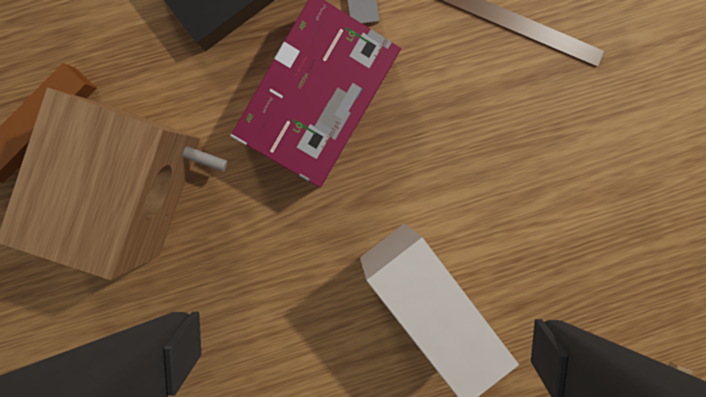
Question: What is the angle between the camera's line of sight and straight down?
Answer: 4°.

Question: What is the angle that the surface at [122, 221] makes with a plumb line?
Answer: 90°.

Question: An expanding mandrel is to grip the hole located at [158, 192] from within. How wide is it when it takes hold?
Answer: 41 mm.

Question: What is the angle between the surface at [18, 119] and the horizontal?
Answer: 0°.

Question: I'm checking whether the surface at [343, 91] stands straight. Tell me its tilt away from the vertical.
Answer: 90°.

